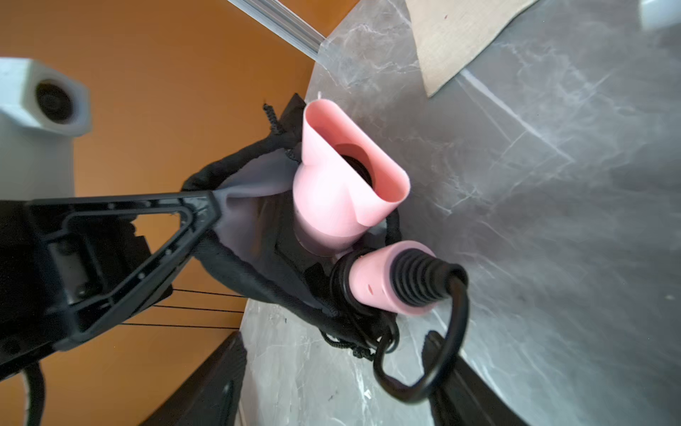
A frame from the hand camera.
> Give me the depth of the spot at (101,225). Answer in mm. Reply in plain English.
The spot at (101,225) sits about 127 mm away.
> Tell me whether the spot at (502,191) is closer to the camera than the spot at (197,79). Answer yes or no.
Yes.
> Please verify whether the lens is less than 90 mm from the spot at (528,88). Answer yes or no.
No.
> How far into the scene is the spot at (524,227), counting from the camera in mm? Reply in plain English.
Around 135 mm.
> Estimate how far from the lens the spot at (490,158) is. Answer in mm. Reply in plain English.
163 mm from the camera.
